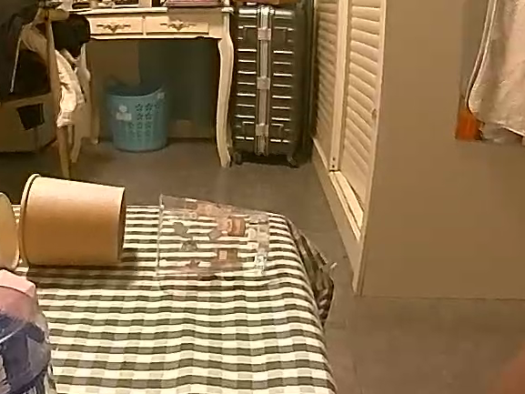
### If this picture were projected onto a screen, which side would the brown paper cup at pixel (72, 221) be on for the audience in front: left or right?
left

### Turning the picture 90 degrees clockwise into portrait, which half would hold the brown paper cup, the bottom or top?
top

